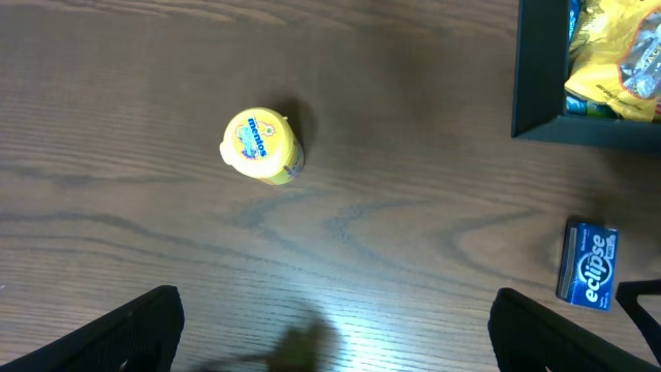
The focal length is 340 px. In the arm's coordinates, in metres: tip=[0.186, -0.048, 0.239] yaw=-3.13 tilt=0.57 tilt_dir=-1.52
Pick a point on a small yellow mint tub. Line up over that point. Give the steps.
Small yellow mint tub: pixel (260, 146)
Spot straight below the gripper: (337, 247)
Gap right in the picture ≈ -0.059 m
Gap up in the picture ≈ 0.083 m
Picture right, in the arm's axes = (cos(yaw), sin(yaw)) = (cos(-3.13), sin(-3.13)) = (-1.000, -0.012)
Picture up, in the arm's axes = (-sin(yaw), cos(yaw)) = (0.012, -1.000)
Move = gap right × picture right + gap up × picture up = -0.059 × (-1.000, -0.012) + 0.083 × (0.012, -1.000) = (0.060, -0.082) m
Goal = tip + move = (0.186, -0.048) + (0.060, -0.082) = (0.246, -0.130) m
Length of the move = √(0.060² + (-0.082)²) = 0.102 m
Lined up before the move (within 0.02 m)? 0.102 ≥ 0.02, so no
